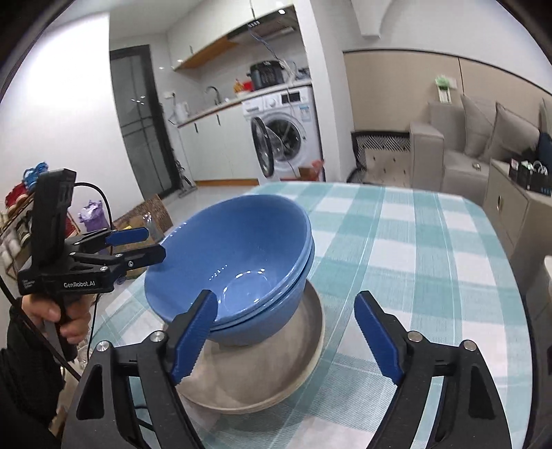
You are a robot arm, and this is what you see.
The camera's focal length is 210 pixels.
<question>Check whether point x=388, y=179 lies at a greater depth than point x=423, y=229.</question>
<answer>Yes</answer>
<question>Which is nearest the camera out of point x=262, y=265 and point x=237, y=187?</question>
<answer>Point x=262, y=265, it seems.</answer>
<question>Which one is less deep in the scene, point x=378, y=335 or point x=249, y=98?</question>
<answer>Should be point x=378, y=335.</answer>
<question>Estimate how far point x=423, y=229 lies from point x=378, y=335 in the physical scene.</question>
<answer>It's about 35.4 centimetres.</answer>
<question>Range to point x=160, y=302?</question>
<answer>Close to 15.4 centimetres.</answer>
